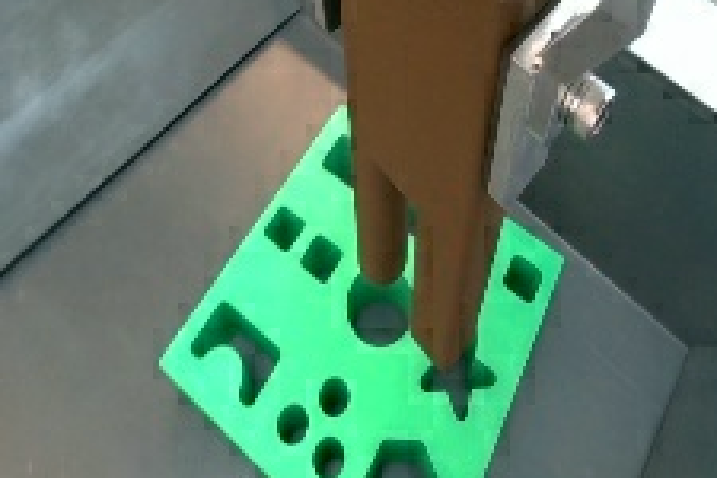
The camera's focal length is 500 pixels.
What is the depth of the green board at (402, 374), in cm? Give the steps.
Physical size ~ 22.8 cm
Opposite edges: (231, 260), (496, 437)
Size in the image = sqrt((496 - 231)**2 + (437 - 260)**2) = 319 px
Distance = focal length * physical size / size in the image = 500 * 22.8 / 319 = 35.7 cm
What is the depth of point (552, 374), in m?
0.419
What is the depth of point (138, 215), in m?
0.475
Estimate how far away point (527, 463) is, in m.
0.387
